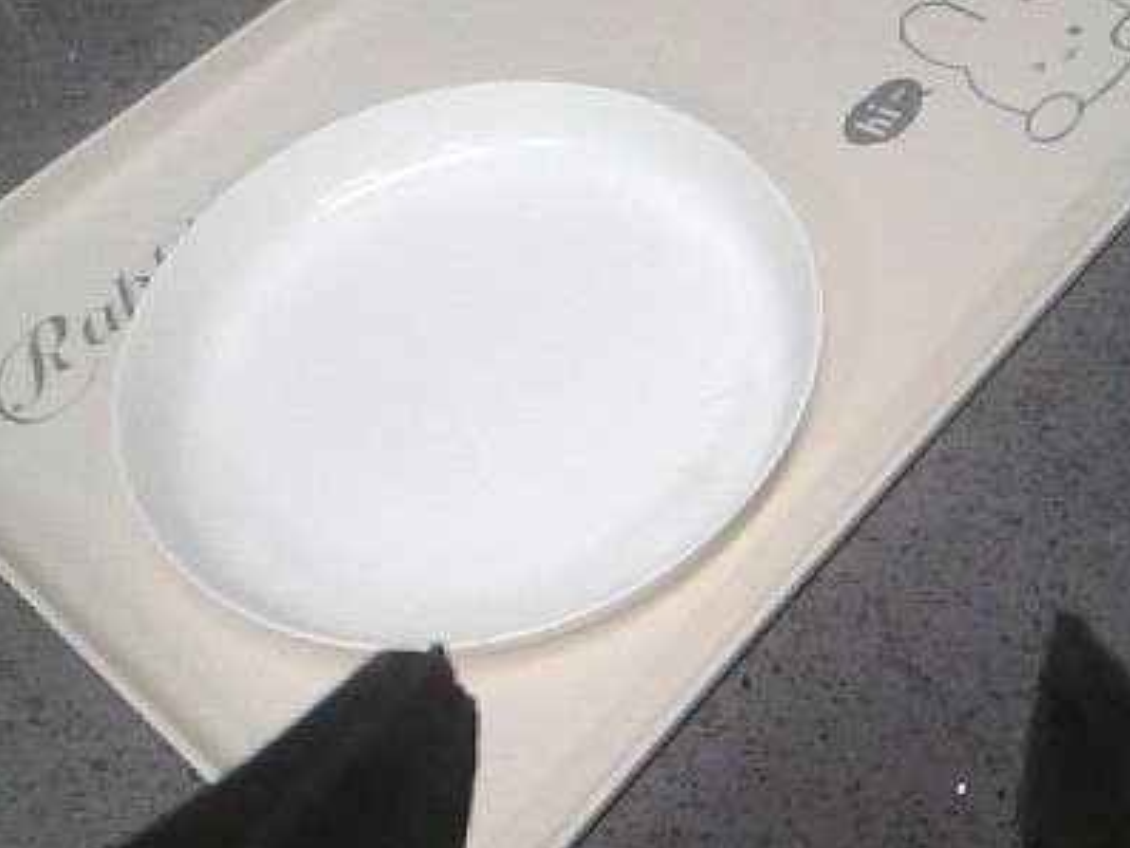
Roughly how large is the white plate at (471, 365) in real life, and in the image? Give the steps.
Physical size ~ 18.2 cm
Edge pixels: (120, 365), (815, 365)
Size in pixels = 815 - 120 = 695 px
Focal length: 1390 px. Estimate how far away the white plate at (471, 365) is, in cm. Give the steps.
Depth = focal length * physical size / size in pixels = 1390 * 18.2 / 695 = 36.4 cm
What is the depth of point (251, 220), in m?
0.400
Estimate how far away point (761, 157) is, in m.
0.419
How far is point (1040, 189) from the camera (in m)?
0.403
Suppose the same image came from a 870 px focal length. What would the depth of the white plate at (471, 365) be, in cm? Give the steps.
Depth = focal length * physical size / size in pixels = 870 * 18.2 / 695 = 22.8 cm
